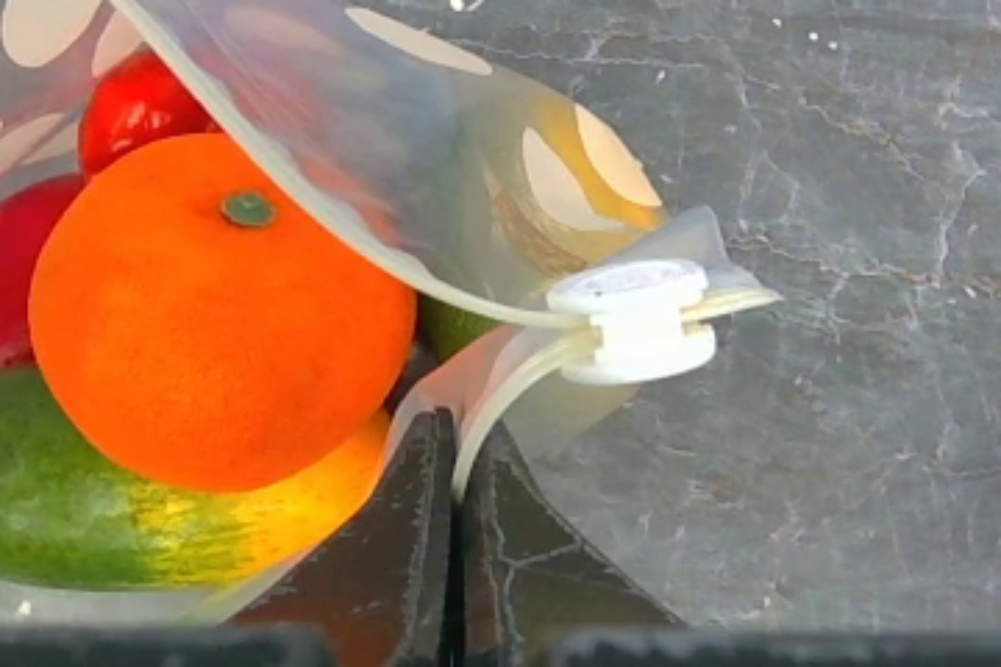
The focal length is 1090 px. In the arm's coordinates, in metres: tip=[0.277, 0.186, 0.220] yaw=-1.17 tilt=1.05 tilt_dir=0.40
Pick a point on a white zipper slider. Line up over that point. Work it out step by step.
White zipper slider: at (646, 315)
Going straight down, the gripper lands at: (464, 458)
Offset right in the image ≈ 0.019 m
Offset up in the image ≈ 0.008 m
Image right, in the arm's axes = (cos(yaw), sin(yaw)) = (cos(-1.17), sin(-1.17)) = (0.390, -0.921)
Image up, in the arm's axes = (-sin(yaw), cos(yaw)) = (0.921, 0.390)
Move = offset right * image right + offset up * image up = 0.019 * (0.390, -0.921) + 0.008 * (0.921, 0.390) = (0.015, -0.014) m
Goal = tip + move = (0.277, 0.186) + (0.015, -0.014) = (0.292, 0.172) m
Length of the move = sqrt(0.015^2 + (-0.014)^2) = 0.021 m
Lined up already (within 0.02 m)? 0.021 >= 0.02, so no
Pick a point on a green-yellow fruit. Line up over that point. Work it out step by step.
Green-yellow fruit: at (43, 498)
Going straight down, the gripper lands at: (464, 458)
Offset right in the image ≈ -0.092 m
Offset up in the image ≈ -0.011 m
Image right, in the arm's axes = (cos(yaw), sin(yaw)) = (cos(-1.17), sin(-1.17)) = (0.390, -0.921)
Image up, in the arm's axes = (-sin(yaw), cos(yaw)) = (0.921, 0.390)
Move = offset right * image right + offset up * image up = -0.092 * (0.390, -0.921) + (-0.011) * (0.921, 0.390) = (-0.046, 0.080) m
Goal = tip + move = (0.277, 0.186) + (-0.046, 0.080) = (0.231, 0.266) m
Length of the move = sqrt((-0.046)^2 + 0.080^2) = 0.092 m
Lined up already (within 0.02 m)? 0.092 >= 0.02, so no
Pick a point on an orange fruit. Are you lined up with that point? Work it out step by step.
Orange fruit: at (209, 315)
Going straight down, the gripper lands at: (464, 458)
Offset right in the image ≈ -0.047 m
Offset up in the image ≈ 0.023 m
Image right, in the arm's axes = (cos(yaw), sin(yaw)) = (cos(-1.17), sin(-1.17)) = (0.390, -0.921)
Image up, in the arm's axes = (-sin(yaw), cos(yaw)) = (0.921, 0.390)
Move = offset right * image right + offset up * image up = -0.047 * (0.390, -0.921) + 0.023 * (0.921, 0.390) = (0.003, 0.052) m
Goal = tip + move = (0.277, 0.186) + (0.003, 0.052) = (0.280, 0.238) m
Length of the move = sqrt(0.003^2 + 0.052^2) = 0.052 m
Lined up (within 0.02 m)? 0.052 >= 0.02, so no
